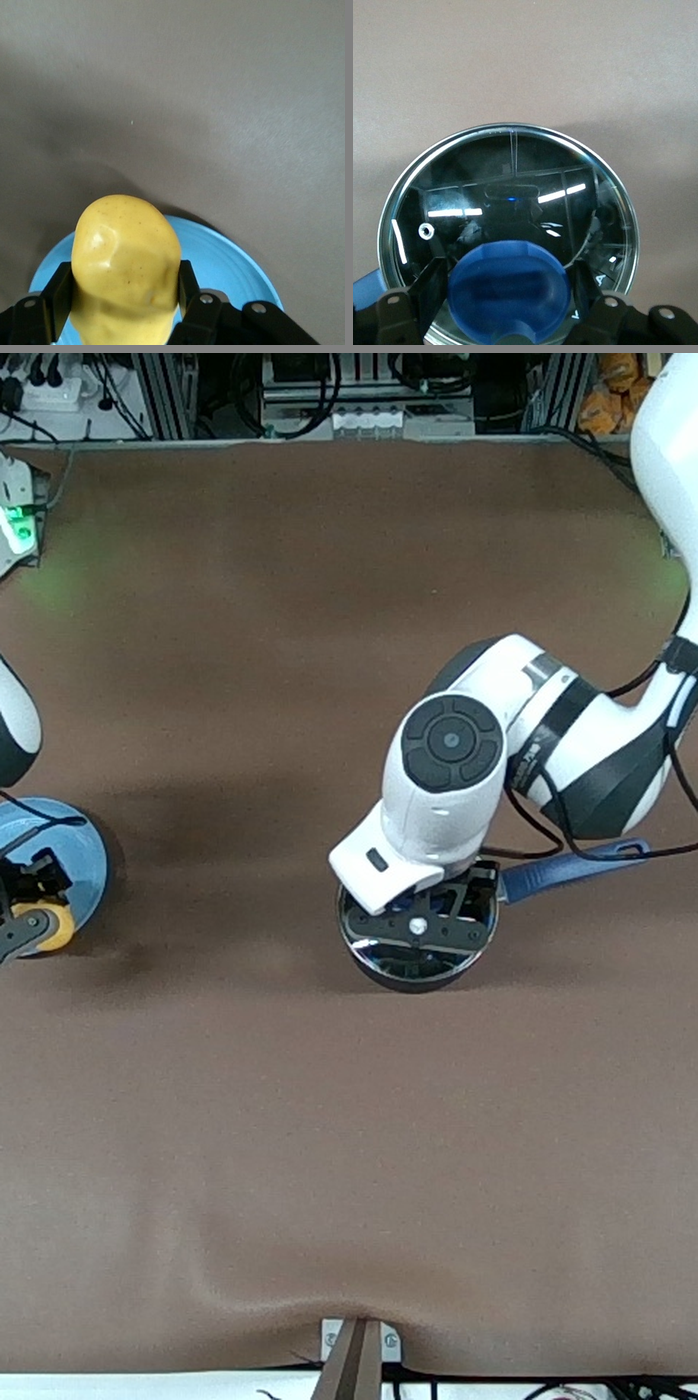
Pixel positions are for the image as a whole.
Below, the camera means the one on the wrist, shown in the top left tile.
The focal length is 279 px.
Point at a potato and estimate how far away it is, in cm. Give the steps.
Location: (124, 266)
Opposite edges: (71, 269), (178, 270)
Apparent span = sqrt((178 - 71)**2 + (270 - 269)**2) = 107 px
Real span ~ 5.2 cm
Distance from the camera = focal length * real span / apparent span = 279 * 5.2 / 107 = 13.6 cm
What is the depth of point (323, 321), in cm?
20.8
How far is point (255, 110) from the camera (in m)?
0.191
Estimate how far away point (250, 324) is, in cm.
10.1
